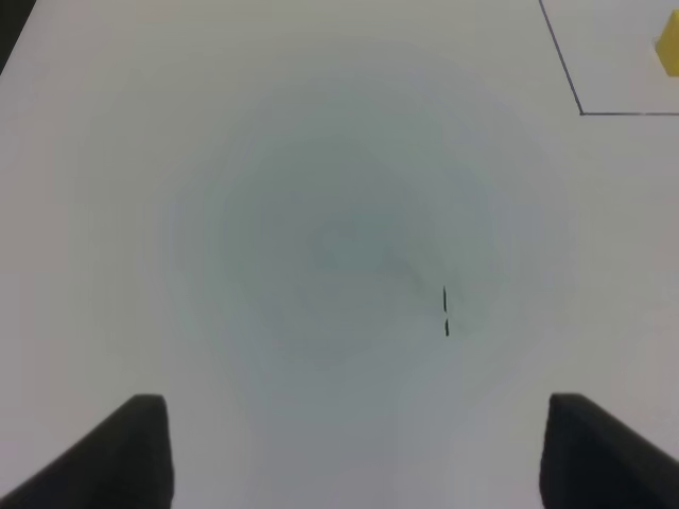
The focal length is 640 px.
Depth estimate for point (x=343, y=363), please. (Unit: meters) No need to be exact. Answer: 0.38 m
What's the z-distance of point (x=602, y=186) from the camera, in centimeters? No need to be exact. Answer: 47 cm
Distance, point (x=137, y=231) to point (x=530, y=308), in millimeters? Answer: 261 mm
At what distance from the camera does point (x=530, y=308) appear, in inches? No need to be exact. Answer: 16 in
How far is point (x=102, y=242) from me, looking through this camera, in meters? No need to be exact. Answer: 0.43 m
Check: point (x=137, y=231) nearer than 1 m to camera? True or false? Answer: true
